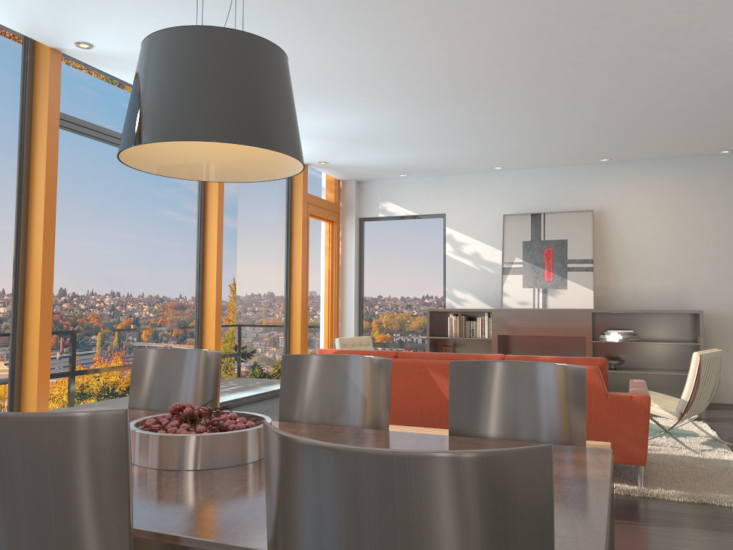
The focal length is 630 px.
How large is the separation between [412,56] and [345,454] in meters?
4.59

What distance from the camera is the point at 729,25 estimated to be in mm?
4434

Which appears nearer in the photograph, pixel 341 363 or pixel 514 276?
pixel 341 363

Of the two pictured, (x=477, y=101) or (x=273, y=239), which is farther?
(x=273, y=239)

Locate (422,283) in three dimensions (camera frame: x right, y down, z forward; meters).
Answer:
(0.85, 0.22, 9.58)

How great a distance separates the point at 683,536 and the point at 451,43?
3.56 meters

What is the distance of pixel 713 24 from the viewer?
4.42m

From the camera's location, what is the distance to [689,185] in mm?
8235

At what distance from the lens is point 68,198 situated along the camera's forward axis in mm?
5263

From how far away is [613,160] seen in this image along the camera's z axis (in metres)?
8.48

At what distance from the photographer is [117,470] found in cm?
118

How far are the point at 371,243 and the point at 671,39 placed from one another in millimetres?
5824

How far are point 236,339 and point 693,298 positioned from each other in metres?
5.79

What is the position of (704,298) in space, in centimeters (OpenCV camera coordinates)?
(431, 38, 809)

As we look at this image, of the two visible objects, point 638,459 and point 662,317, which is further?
point 662,317

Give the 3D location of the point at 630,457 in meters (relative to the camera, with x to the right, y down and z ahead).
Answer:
(1.66, 1.18, 3.98)

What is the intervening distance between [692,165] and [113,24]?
7102 millimetres

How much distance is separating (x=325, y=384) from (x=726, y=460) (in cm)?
371

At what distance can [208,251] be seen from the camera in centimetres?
689

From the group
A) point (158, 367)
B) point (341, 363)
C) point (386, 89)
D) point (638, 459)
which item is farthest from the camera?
point (386, 89)

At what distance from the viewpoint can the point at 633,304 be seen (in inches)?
331

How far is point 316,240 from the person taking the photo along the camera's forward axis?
30.6 ft

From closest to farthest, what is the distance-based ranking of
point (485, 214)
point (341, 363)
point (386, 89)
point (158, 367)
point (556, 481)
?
point (556, 481)
point (341, 363)
point (158, 367)
point (386, 89)
point (485, 214)
